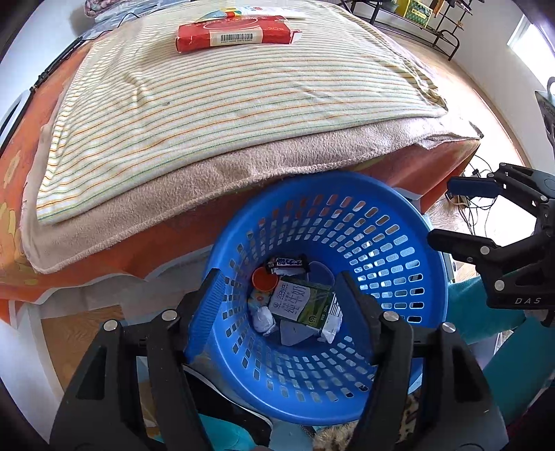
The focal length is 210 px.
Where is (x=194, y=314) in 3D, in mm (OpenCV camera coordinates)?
(-34, 39, 76)

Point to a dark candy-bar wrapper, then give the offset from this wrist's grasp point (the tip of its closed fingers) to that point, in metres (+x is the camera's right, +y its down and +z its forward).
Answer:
[287, 262], offset (0.017, 0.046, 0.263)

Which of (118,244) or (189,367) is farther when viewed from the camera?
(189,367)

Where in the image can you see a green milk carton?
(301, 304)

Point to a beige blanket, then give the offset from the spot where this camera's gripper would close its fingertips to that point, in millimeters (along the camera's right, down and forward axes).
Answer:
[173, 207], offset (-66, -42, -8)

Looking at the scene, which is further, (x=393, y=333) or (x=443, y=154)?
(x=443, y=154)

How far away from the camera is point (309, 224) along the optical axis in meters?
0.31

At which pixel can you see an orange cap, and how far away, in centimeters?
(265,278), 37.4 centimeters

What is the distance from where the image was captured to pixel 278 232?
0.970 feet

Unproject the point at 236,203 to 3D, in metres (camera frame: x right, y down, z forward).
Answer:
(-0.037, -0.014, 0.184)

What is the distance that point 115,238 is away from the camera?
114 mm

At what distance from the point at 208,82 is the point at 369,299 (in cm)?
20.0

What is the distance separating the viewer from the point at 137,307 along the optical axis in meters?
0.34

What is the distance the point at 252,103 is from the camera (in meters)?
0.15

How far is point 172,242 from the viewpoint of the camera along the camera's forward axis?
0.665ft

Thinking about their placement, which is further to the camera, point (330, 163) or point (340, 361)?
point (340, 361)

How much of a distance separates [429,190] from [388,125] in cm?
29.3

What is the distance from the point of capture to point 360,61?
7.85 inches

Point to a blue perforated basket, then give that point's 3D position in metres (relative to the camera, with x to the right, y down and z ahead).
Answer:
(398, 215), at (0.134, -0.004, 0.213)

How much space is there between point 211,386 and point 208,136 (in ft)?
1.38

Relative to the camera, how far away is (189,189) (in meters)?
0.12

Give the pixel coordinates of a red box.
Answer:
(234, 34)

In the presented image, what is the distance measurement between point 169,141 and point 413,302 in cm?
30.3
